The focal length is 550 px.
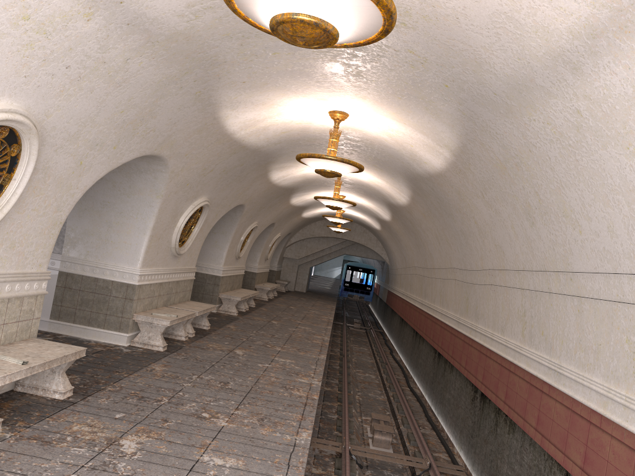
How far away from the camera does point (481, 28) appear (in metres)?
4.13

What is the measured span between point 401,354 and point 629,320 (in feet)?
49.8

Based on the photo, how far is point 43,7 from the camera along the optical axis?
3736 millimetres

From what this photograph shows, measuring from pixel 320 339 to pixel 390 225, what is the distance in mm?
6752

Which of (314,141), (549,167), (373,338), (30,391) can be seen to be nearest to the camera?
(549,167)

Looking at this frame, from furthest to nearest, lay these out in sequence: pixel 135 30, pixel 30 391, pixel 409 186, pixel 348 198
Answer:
pixel 348 198
pixel 409 186
pixel 30 391
pixel 135 30

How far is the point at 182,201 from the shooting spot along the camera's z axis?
30.7 ft

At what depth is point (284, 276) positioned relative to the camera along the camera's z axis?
28818 mm

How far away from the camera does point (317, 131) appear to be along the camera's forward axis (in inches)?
362

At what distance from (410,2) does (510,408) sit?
17.1 feet

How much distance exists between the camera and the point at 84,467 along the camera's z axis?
4.18 metres

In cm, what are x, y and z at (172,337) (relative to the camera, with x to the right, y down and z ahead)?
(-262, 180, 994)

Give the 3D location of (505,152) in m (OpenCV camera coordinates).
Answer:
(1.97, -0.90, 5.77)

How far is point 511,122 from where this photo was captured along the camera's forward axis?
16.9 feet

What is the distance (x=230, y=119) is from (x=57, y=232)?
2.79 meters

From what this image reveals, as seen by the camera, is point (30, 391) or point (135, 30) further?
point (30, 391)

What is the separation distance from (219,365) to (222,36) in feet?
16.7

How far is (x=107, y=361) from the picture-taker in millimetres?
7516

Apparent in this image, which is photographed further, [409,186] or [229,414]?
[409,186]

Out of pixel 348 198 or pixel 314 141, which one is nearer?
pixel 314 141

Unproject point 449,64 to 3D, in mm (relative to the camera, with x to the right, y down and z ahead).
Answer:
(1203, -1581, 4999)

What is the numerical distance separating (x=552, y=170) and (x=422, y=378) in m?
10.2

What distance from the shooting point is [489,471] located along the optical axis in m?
7.77
